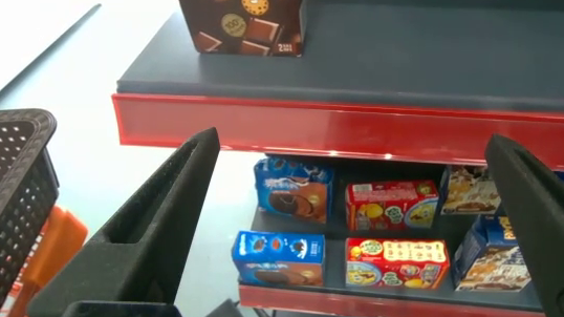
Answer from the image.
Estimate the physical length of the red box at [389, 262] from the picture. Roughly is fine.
~0.15m.

